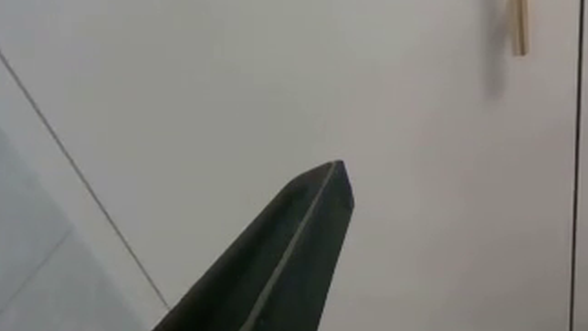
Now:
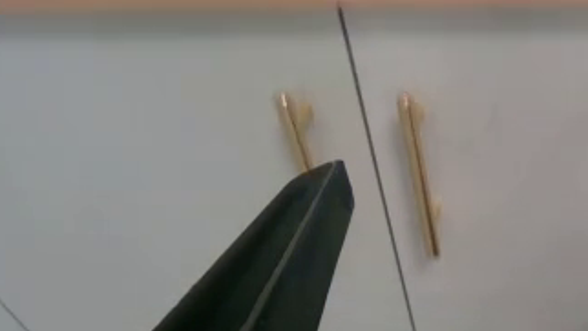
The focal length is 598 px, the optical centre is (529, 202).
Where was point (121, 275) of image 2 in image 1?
[209, 118]
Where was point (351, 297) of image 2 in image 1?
[503, 146]
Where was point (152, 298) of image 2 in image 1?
[243, 157]
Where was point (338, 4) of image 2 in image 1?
out of view
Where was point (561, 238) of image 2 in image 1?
out of view
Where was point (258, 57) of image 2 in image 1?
out of view
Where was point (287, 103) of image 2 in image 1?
out of view
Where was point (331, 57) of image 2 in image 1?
out of view
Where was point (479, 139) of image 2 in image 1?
out of view
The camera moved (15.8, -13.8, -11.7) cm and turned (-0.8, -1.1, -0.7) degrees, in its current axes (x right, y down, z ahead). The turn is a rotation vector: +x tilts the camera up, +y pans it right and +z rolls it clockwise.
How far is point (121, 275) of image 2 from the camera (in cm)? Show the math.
Same point in image 1: (209, 118)
Lens distortion: small
Corrected for the turn = (209, 118) rotated by (0.8, 1.1, 0.7) degrees = (224, 107)
Disparity in y = 107 - 275 = -168 px
Pixels from centre = 107 - 202 = -95 px
Depth = (focal length · move down - pixels from centre · move ahead) / disparity = (598 · (-13.8) - (-95) · (-11.7)) / (-168) = (-8252.4 - 1111.5) / (-168) = -9363.9 / (-168) = 55.7 cm
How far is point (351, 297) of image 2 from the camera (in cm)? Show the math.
Same point in image 1: (503, 146)
Lens distortion: small
Corrected for the turn = (503, 146) rotated by (0.8, 1.1, 0.7) degrees = (515, 137)
Disparity in x = 515 - 351 = 164 px
Pixels from centre = 515 - 529 = -14 px
Depth = (focal length · move right - pixels from centre · move ahead) / disparity = (598 · 15.8 - (-14) · (-11.7)) / 164 = (9448.4 - 163.8) / 164 = 9284.6 / 164 = 56.6 cm
